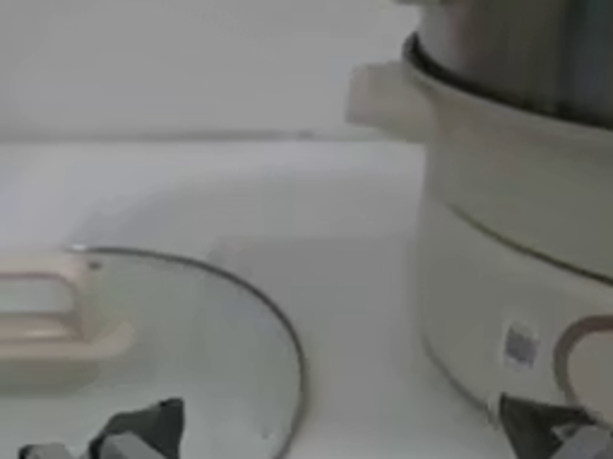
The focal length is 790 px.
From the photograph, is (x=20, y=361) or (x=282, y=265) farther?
(x=282, y=265)

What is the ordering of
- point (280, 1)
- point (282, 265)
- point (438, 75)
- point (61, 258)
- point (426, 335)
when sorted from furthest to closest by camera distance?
point (280, 1) → point (282, 265) → point (426, 335) → point (61, 258) → point (438, 75)

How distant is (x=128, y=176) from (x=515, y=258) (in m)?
0.405

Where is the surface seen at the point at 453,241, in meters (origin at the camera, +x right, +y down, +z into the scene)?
(0.064, 0.005, 0.346)

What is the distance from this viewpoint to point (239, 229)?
0.548 metres

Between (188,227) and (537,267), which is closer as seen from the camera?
(537,267)

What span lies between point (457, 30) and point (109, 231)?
0.317 metres

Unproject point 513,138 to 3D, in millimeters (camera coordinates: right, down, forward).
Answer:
(75, -33, 288)

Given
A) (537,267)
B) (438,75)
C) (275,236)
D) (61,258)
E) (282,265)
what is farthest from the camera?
(275,236)

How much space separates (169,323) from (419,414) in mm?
149

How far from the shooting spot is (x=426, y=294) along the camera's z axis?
38.6 centimetres

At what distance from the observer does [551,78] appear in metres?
0.266

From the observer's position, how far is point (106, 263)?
0.495 metres

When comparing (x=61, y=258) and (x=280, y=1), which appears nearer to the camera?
(x=61, y=258)

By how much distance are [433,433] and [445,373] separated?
0.044m

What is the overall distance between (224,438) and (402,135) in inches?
6.13

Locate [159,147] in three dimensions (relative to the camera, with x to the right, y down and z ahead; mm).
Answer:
(-132, -73, 708)

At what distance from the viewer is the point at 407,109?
34.5 centimetres

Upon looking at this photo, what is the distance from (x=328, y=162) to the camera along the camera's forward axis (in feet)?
2.188

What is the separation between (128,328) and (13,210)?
0.826ft

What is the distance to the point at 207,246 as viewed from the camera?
1.720ft

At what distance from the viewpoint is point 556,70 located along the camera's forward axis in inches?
10.43

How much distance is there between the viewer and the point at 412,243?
1.729 ft
